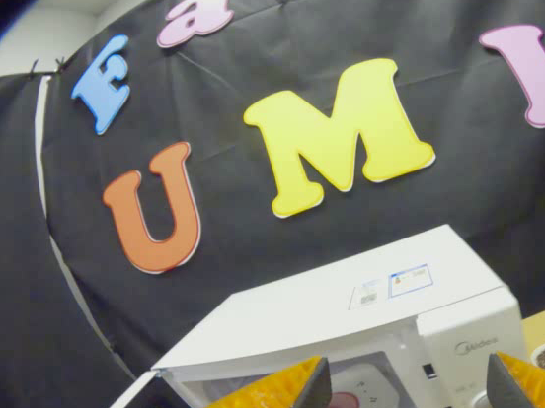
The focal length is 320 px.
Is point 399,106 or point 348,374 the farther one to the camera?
point 399,106

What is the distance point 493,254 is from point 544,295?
0.596 feet

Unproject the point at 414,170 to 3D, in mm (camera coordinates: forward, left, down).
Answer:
(592, -283, -84)

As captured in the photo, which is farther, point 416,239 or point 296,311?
point 416,239

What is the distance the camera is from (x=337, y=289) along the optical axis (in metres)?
0.377

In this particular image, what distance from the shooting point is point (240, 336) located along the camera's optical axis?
356 mm

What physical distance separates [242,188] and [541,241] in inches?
26.68

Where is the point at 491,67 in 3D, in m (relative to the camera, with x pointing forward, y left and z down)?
(0.508, -0.429, -0.367)

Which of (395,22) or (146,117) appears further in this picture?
(146,117)

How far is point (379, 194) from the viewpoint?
0.620 metres

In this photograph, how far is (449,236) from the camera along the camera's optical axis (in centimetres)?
39.5

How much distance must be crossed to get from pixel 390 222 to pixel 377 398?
395mm

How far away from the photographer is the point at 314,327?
28.5 cm

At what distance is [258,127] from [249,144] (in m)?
0.048

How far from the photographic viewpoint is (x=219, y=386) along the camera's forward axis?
36.5 cm

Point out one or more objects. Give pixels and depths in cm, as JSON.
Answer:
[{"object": "white microwave oven", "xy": [372, 310], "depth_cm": 26.5}]

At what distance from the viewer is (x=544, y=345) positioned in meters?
0.304

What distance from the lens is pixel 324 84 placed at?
66.7 cm
